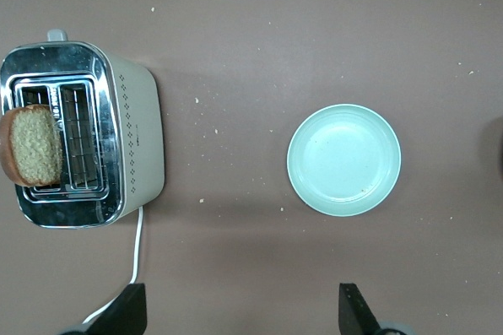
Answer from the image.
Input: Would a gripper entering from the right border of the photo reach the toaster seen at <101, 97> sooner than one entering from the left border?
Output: No.
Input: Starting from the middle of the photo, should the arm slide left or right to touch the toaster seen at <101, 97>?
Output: Left.
